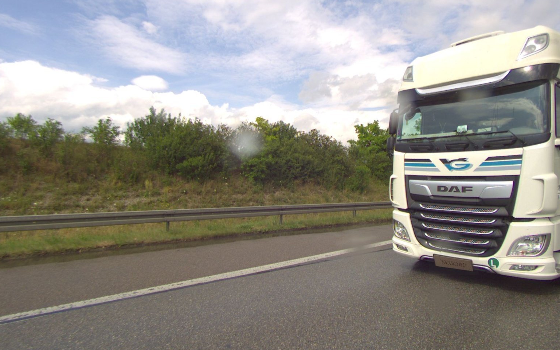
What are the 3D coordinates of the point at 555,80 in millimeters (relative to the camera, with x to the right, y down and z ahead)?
(3663, -1210, 4800)

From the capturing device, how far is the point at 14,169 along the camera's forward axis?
14.2 metres

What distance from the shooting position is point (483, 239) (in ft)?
17.4

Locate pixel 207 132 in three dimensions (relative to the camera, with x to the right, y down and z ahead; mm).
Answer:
(-4076, -2327, 20573)

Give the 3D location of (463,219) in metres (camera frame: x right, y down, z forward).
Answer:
(2.80, 0.66, 5.47)

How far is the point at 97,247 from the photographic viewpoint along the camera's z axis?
314 inches

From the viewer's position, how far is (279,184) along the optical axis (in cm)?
2158

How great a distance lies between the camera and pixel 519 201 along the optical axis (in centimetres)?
492

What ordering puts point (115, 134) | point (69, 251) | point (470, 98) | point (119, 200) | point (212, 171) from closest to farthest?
1. point (470, 98)
2. point (69, 251)
3. point (119, 200)
4. point (115, 134)
5. point (212, 171)

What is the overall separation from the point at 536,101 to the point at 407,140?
2.37 m

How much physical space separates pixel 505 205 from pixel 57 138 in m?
17.9

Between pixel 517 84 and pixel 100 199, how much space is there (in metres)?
14.4

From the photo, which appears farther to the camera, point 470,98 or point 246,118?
point 246,118

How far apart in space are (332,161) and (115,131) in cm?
1428

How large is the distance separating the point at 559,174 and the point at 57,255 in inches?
350

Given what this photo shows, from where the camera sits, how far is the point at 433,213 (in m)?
5.91

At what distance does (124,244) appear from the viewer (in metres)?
8.38

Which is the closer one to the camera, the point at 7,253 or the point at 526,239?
the point at 526,239

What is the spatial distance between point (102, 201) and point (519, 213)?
14.3 metres

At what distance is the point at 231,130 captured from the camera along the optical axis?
22.0 metres

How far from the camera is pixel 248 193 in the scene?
18976mm

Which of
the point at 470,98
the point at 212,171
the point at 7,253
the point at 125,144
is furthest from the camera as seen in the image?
the point at 212,171
